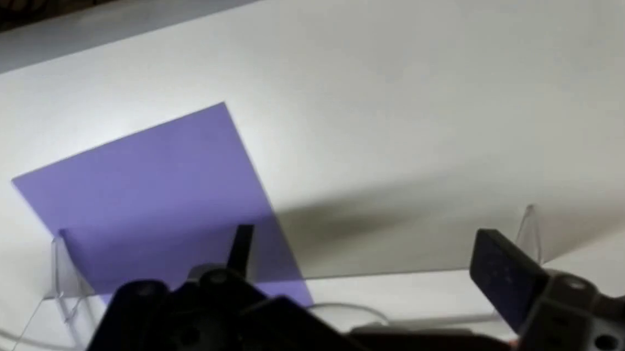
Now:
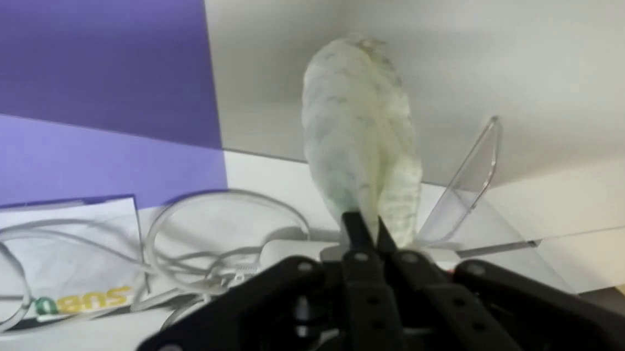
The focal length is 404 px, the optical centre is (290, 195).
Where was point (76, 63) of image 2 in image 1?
[202, 250]
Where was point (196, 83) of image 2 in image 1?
[277, 243]
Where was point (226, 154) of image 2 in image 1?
[307, 282]
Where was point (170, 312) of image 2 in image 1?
out of view
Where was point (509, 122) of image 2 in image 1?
[548, 207]
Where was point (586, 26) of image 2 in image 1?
[591, 119]
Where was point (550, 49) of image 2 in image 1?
[563, 145]
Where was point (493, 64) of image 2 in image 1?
[511, 170]
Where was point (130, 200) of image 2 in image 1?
hidden
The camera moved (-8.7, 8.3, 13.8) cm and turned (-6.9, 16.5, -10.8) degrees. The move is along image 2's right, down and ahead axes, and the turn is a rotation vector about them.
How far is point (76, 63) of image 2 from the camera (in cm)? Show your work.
Match in image 1: (202, 250)
Lens distortion: small
Corrected for the turn = (202, 250) rotated by (6.9, -16.5, 10.8) degrees = (64, 173)
Shift in y = 173 - 63 = 110 px
Pixels from centre = 173 - 195 = -22 px
Depth = (focal length * move down - pixels from centre * move ahead) / shift = (404 * 8.3 - (-22) * 13.8) / 110 = (3353.2 - (-303.6)) / 110 = 3656.8 / 110 = 33.2 cm
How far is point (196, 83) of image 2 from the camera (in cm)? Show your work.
Match in image 1: (277, 243)
Lens distortion: small
Corrected for the turn = (277, 243) rotated by (6.9, -16.5, 10.8) degrees = (152, 181)
Shift in y = 181 - 83 = 98 px
Pixels from centre = 181 - 195 = -14 px
Depth = (focal length * move down - pixels from centre * move ahead) / shift = (404 * 8.3 - (-14) * 13.8) / 98 = (3353.2 - (-193.2)) / 98 = 3546.4 / 98 = 36.2 cm
